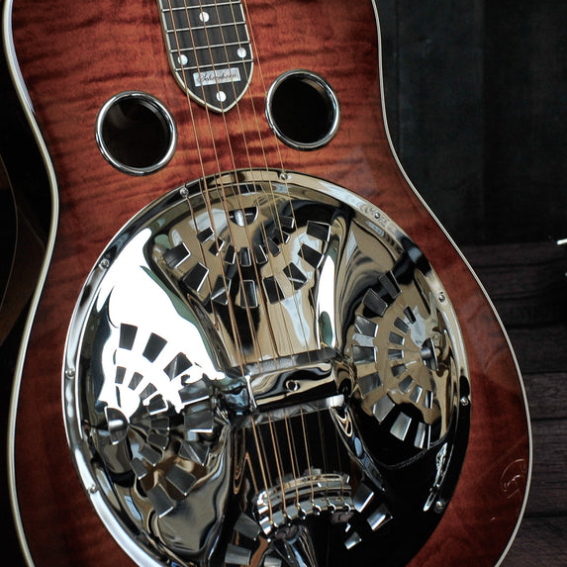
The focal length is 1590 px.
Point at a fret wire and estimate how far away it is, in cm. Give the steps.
Position in the image: (211, 50)
Edges: (174, 47), (247, 55)
Apparent size = sqrt((247 - 174)**2 + (55 - 47)**2) = 73 px
Actual size ~ 5.0 cm
Depth = focal length * actual size / apparent size = 1590 * 5.0 / 73 = 108.9 cm
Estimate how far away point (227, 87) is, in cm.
106.5
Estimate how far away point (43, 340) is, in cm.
97.7
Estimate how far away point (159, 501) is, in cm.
97.4
